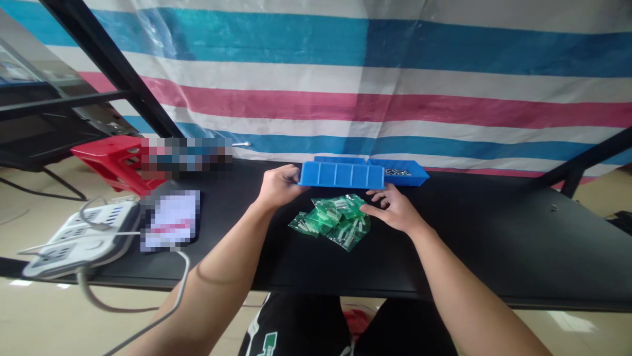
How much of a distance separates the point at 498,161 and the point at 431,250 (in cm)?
52.1

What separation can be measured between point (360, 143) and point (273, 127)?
24.0 cm

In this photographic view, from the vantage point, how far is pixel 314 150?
1.586ft

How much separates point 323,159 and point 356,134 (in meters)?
0.132

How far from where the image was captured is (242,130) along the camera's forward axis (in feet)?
1.414

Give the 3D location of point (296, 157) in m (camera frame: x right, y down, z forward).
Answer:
(-0.057, -0.081, 0.493)

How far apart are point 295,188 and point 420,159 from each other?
18.15 inches

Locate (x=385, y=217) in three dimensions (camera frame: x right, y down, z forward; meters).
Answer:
(0.117, 0.089, 0.274)

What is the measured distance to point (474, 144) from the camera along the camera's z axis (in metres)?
0.434

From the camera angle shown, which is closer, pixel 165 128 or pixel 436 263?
pixel 436 263

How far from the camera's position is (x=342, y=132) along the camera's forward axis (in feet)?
1.379

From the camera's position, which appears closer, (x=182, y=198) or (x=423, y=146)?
(x=182, y=198)

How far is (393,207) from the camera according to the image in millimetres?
282

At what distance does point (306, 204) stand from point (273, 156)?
0.711ft

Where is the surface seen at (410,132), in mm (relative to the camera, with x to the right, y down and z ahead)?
(258, -164, 427)

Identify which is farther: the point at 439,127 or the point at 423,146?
the point at 423,146

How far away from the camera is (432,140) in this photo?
1.458ft

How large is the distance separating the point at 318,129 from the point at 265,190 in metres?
0.249

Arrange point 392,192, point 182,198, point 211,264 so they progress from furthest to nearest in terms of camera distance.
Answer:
point 182,198 → point 392,192 → point 211,264

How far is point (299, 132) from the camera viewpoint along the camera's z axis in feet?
1.395

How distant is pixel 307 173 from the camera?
0.268 m

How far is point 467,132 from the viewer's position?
1.312ft

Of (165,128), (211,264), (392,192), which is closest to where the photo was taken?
(211,264)
